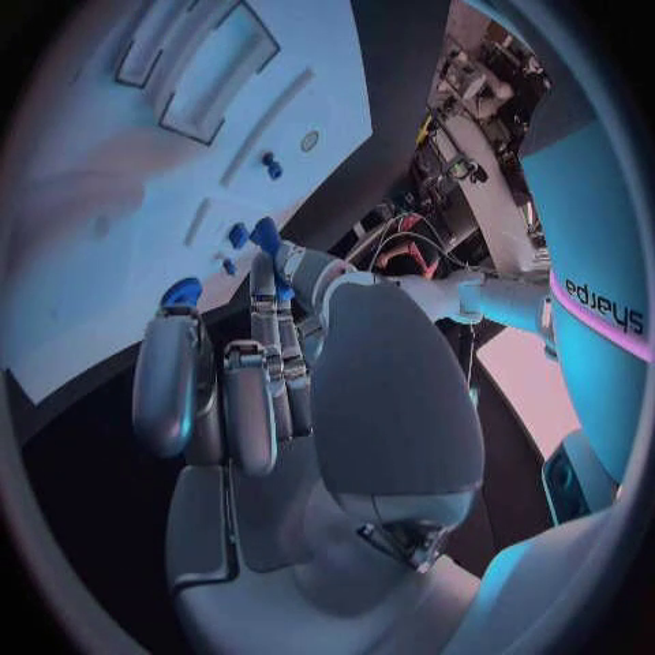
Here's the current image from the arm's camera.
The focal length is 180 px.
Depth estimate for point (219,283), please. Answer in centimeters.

29.0 cm

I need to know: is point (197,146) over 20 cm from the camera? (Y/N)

N

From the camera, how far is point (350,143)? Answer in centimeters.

21.2 cm

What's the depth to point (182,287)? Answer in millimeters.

196 mm

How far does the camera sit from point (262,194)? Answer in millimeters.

188 mm

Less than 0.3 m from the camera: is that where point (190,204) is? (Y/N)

Y

